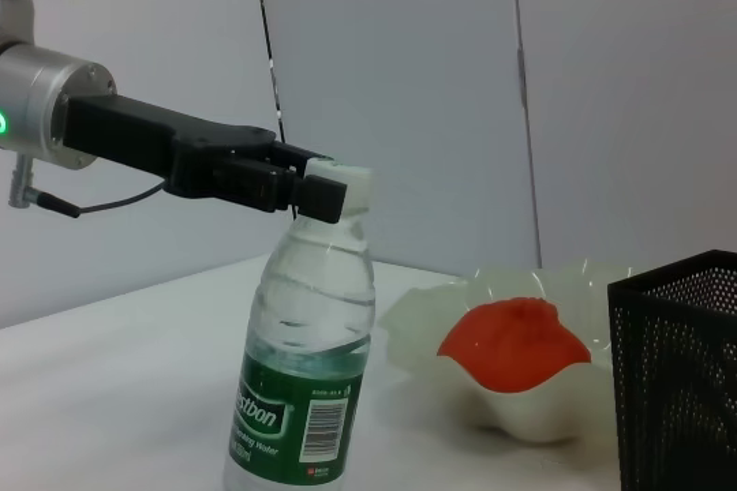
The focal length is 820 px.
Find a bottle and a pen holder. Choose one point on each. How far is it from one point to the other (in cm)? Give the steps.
Bottle: pixel (314, 310), depth ~ 36.7 cm
Pen holder: pixel (674, 311), depth ~ 33.2 cm
Gap in the image plane ~ 14.3 cm
Depth gap = 36.7 - 33.2 = 3.5 cm
Total distance = sqrt(gap in the image plane**2 + depth gap**2) = sqrt(14.3**2 + 3.5**2) = 14.7 cm
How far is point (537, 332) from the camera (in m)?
0.466
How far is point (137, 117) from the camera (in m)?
0.373
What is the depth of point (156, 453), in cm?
51.7
